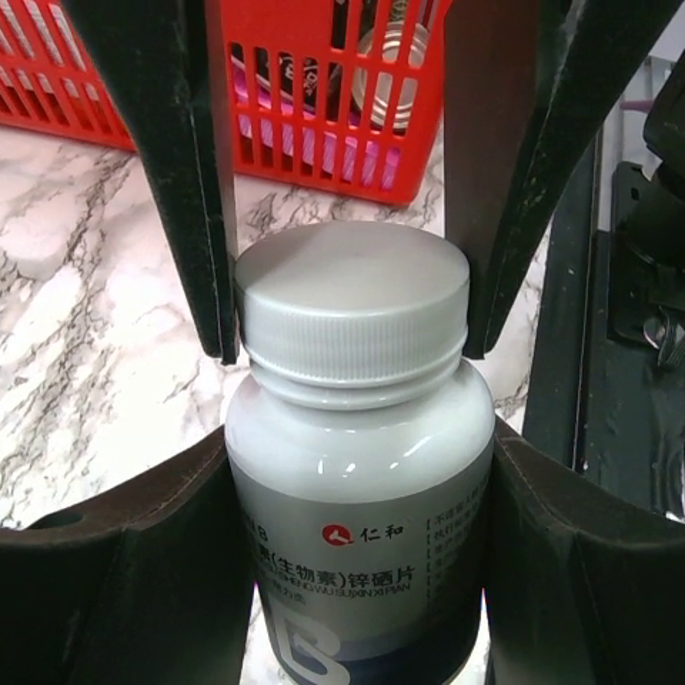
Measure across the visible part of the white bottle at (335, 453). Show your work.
Physical size ≈ 4.5 cm
Edges: (229, 453), (490, 453)
Apparent size = 490 − 229 = 261 px
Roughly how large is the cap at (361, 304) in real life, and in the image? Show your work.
Physical size ≈ 3.5 cm
Edges: (240, 304), (467, 304)
Apparent size = 467 − 240 = 227 px
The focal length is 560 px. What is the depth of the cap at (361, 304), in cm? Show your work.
Distance from the camera = focal length × physical size ÷ apparent size = 560 × 3.5 ÷ 227 = 8.6 cm
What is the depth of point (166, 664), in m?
0.08
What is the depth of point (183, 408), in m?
0.30
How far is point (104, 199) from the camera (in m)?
0.39
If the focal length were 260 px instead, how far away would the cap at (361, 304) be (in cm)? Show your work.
Distance from the camera = focal length × physical size ÷ apparent size = 260 × 3.5 ÷ 227 = 4.0 cm
